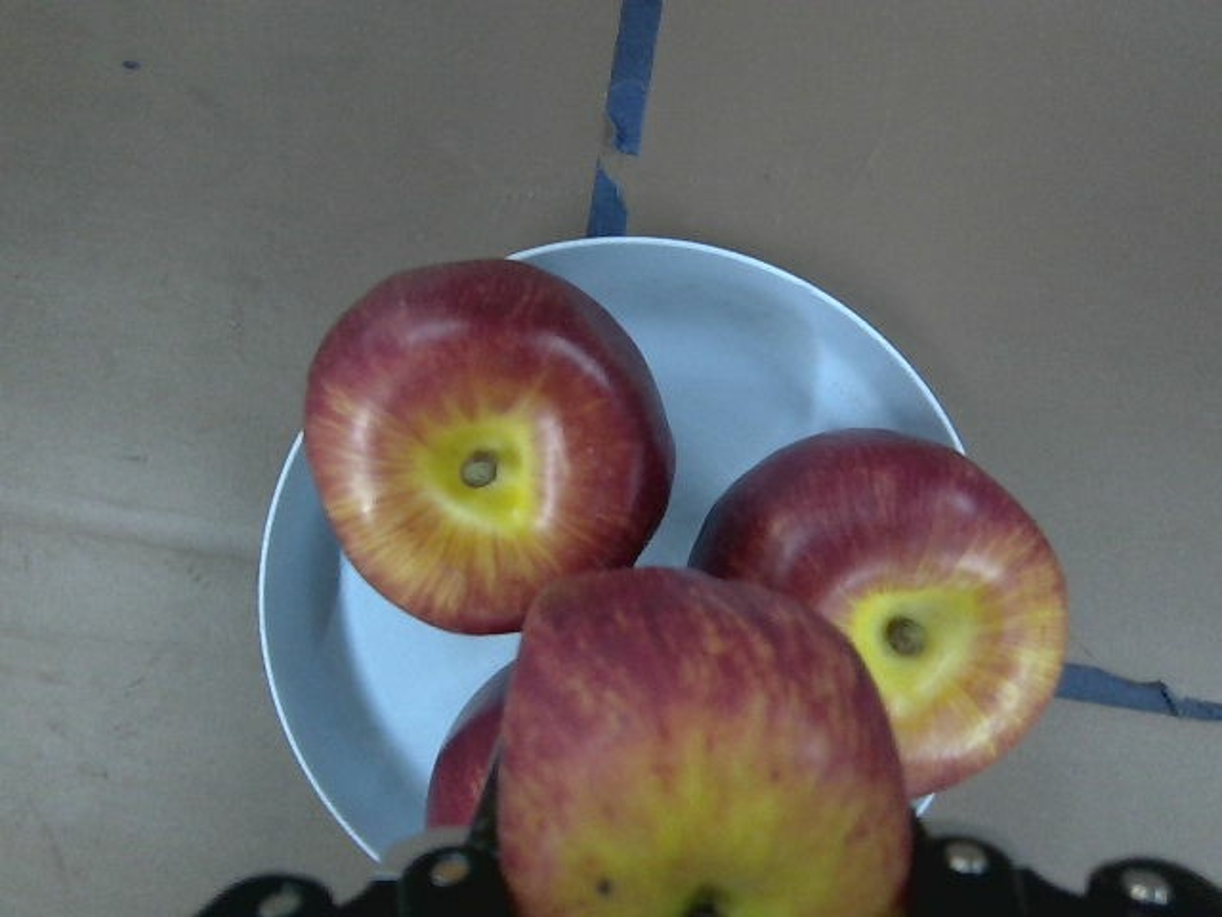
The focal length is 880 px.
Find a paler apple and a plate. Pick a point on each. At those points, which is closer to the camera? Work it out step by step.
Paler apple: at (701, 763), depth ≈ 10.6 cm
Plate: at (760, 362), depth ≈ 22.5 cm
Depths: 10.6 < 22.5
Closer: paler apple
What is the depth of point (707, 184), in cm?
22.5
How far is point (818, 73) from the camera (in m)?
0.222
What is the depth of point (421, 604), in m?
0.170
